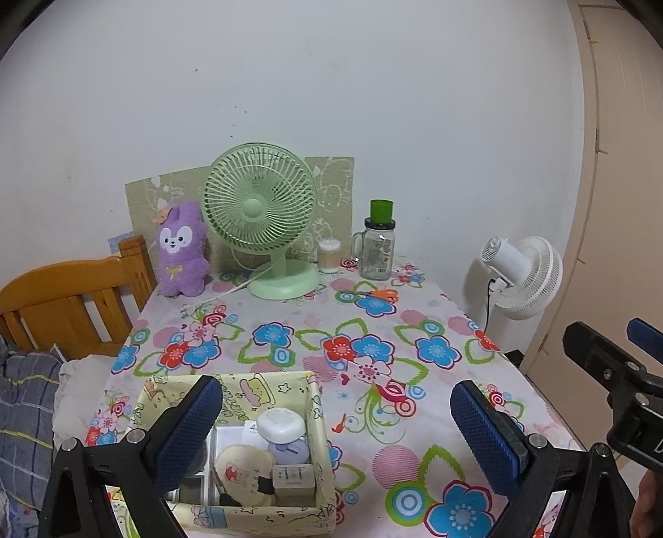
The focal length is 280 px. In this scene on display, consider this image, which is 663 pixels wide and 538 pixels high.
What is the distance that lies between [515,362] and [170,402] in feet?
5.410

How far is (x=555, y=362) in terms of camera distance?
98.7 cm

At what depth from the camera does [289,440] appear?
0.233m

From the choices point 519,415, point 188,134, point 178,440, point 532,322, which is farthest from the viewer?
point 532,322

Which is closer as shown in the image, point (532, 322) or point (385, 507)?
point (385, 507)

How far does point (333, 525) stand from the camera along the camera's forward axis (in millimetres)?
159

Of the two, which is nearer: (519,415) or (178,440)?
(178,440)

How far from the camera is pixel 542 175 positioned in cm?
78.9

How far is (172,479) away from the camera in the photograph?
56 mm

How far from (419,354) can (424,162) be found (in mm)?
537

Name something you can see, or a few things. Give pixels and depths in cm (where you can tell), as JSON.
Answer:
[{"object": "white wall", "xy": [332, 76], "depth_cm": 55.6}, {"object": "pale-yellow printed fabric basket", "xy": [314, 416], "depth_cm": 22.0}, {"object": "matt floral cloth", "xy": [376, 345], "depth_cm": 44.8}, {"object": "smooth green plastic fan", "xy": [260, 211], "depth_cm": 45.3}, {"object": "clear glass jar", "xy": [376, 253]}, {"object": "fuzzy purple plush rabbit", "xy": [182, 251], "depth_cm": 56.1}]

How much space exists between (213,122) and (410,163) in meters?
0.519

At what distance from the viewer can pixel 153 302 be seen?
1.867 feet

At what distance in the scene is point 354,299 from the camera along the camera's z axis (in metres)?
0.583

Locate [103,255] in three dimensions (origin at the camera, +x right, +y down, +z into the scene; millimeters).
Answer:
(-647, -61, 587)

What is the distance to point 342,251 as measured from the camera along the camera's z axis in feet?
2.509

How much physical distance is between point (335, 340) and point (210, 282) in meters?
0.380

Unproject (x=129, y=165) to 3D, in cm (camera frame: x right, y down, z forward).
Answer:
(-50.7, -28.0, 52.5)
